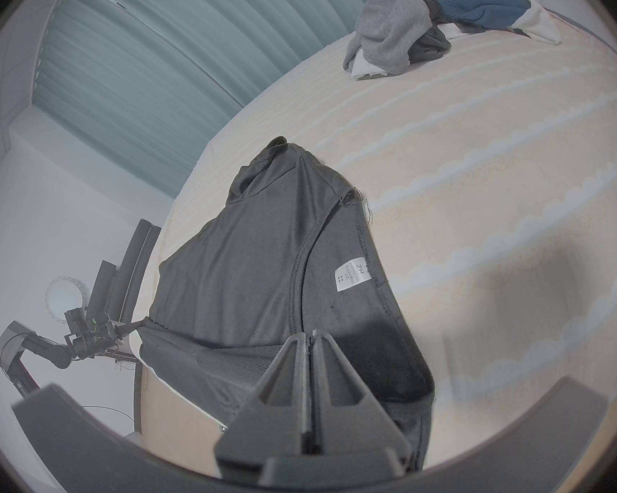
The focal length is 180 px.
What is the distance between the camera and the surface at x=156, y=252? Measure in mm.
~693 mm
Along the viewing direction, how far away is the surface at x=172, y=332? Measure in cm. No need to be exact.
~28 cm
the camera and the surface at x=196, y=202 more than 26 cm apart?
yes
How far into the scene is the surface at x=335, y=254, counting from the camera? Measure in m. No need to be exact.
~0.17 m
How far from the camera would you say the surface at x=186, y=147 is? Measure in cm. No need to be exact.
~157 cm
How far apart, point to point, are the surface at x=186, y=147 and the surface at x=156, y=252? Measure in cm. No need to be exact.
~150 cm
